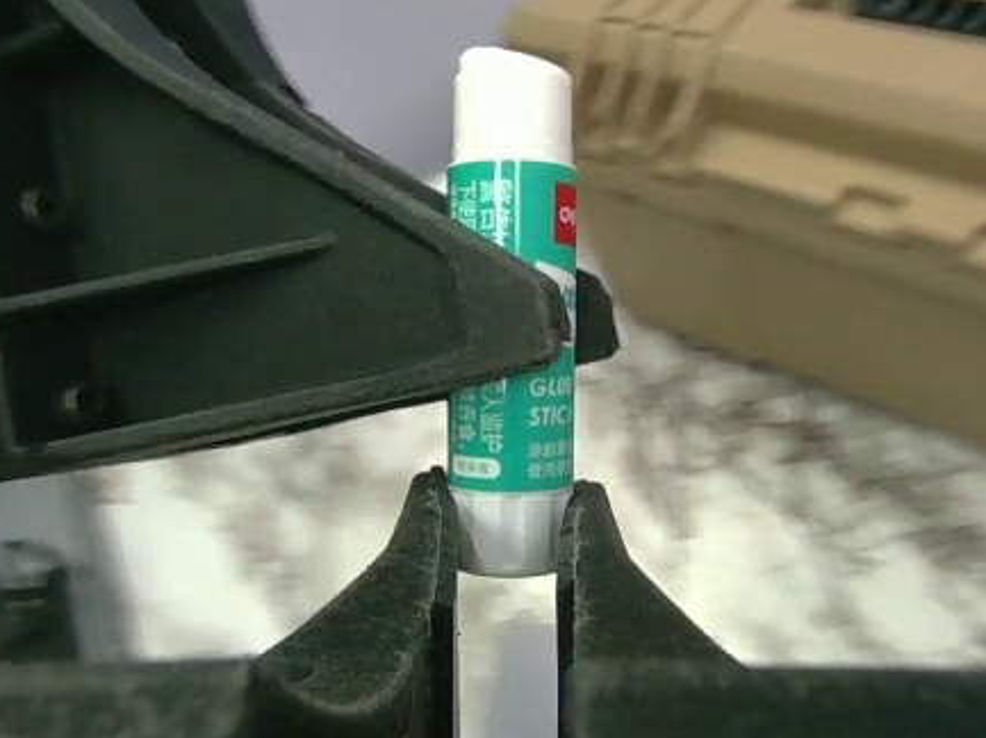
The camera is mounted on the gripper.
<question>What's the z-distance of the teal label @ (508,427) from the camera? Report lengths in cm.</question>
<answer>Its depth is about 12.7 cm.</answer>
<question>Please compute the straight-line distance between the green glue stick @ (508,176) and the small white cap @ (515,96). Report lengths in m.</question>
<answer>Just about 0.011 m.</answer>
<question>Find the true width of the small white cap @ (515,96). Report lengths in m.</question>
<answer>About 0.017 m.</answer>
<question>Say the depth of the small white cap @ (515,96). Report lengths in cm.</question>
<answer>Close to 12.7 cm.</answer>
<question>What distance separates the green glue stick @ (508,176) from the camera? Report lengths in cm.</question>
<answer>That's 12.7 cm.</answer>
